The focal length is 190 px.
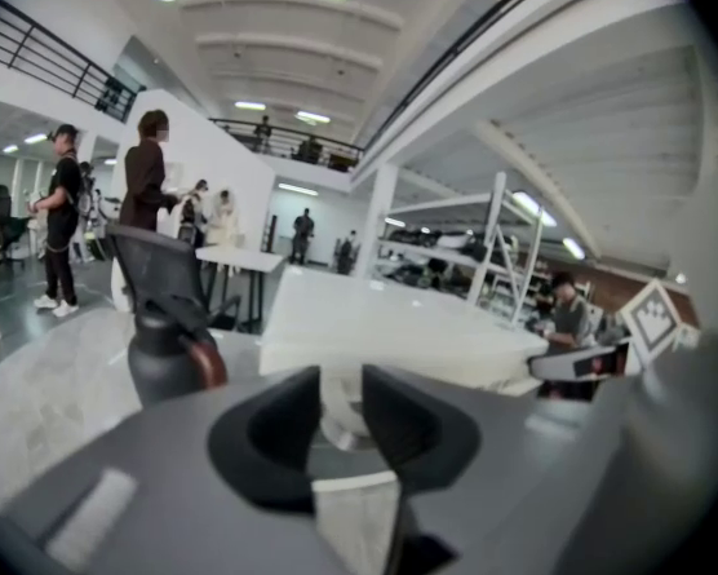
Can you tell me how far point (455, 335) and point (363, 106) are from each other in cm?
749.3

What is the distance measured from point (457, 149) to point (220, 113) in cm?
774.0

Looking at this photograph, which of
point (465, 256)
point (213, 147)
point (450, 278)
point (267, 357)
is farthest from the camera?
point (213, 147)

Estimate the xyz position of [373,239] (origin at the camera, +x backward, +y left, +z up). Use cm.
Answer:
(-278.7, -22.3, 69.7)

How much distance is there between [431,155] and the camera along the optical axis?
2543 mm

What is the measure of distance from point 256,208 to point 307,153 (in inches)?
100.38

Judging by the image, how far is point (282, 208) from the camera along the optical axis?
4.84 m

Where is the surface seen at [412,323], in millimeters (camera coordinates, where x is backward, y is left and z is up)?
(-216, -60, -41)

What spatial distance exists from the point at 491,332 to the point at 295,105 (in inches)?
330.16

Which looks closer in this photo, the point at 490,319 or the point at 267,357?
the point at 267,357

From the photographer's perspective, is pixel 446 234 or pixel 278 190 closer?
pixel 446 234

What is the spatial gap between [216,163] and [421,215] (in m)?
3.50

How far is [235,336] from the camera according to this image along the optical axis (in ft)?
1.67

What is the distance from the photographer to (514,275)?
1160mm

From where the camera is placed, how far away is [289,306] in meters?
0.17

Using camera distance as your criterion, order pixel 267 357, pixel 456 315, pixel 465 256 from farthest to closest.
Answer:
pixel 465 256, pixel 456 315, pixel 267 357

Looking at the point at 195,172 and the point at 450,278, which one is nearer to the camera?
the point at 450,278

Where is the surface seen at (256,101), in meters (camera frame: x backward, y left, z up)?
(-4.492, 3.474, 6.537)

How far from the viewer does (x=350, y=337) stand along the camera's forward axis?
15.0cm

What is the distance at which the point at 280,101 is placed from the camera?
469.6 cm

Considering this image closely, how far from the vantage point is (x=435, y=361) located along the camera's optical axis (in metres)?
0.17

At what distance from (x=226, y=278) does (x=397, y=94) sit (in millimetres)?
5449

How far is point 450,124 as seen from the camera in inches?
52.88
